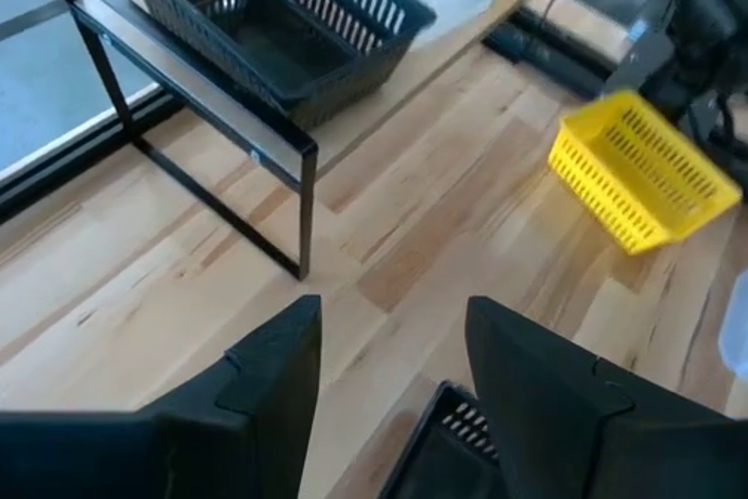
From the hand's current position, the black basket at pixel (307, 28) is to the left.
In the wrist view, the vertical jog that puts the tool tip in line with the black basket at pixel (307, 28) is 7.6 cm up.
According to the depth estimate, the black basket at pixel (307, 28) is 31.9 cm from the camera.
